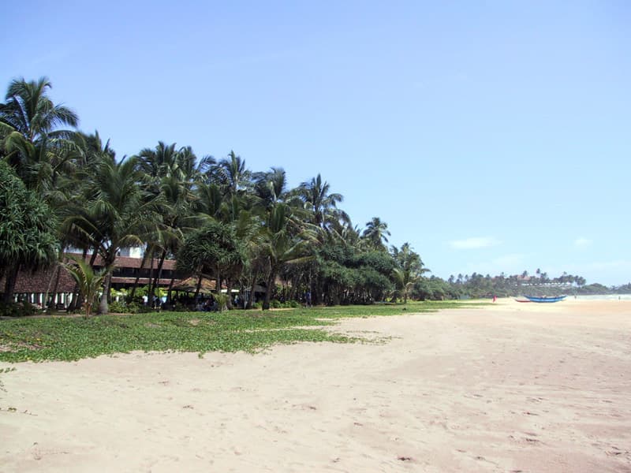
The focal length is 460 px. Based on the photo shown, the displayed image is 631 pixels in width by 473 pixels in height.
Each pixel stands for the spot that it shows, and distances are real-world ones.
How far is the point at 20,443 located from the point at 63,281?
104 feet

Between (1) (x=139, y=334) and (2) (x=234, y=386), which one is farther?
(1) (x=139, y=334)

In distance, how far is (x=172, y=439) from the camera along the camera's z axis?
514cm

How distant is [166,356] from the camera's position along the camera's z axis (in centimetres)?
1071

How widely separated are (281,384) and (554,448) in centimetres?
456

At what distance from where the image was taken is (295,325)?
62.5ft

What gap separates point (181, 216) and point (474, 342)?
22.0m

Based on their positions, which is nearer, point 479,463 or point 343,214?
point 479,463

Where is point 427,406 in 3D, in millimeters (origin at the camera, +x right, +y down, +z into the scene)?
(1732, 2637, 7172)

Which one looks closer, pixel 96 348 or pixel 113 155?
pixel 96 348

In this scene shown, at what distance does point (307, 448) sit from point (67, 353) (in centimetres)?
732

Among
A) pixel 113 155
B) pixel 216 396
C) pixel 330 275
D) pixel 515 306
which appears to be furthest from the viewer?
pixel 515 306

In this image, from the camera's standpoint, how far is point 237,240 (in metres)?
28.1

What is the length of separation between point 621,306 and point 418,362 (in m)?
56.6

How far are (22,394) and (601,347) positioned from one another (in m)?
15.5

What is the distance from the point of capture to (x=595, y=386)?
873 centimetres

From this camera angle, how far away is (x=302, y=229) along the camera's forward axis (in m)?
40.0

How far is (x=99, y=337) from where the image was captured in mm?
12875

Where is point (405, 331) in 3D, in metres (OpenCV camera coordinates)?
(3.61, 3.79, 18.45)

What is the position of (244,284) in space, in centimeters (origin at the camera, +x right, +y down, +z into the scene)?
(-677, 453, 4384)

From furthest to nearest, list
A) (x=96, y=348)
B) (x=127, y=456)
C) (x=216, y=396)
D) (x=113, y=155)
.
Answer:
(x=113, y=155) > (x=96, y=348) > (x=216, y=396) > (x=127, y=456)

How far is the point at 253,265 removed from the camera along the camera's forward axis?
115 ft

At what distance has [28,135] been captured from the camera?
1004 inches
